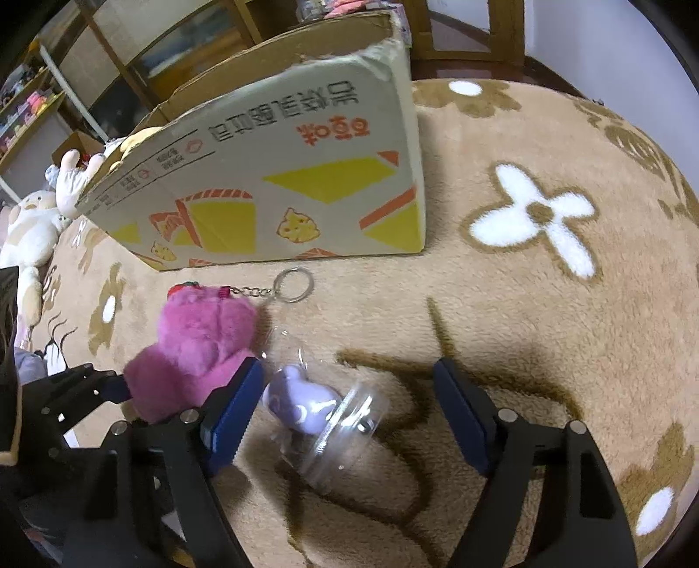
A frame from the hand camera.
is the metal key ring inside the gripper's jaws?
no, it's outside them
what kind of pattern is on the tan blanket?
flowers
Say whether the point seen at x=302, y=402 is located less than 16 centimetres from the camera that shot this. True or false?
True.
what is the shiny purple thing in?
clear plastic packaging
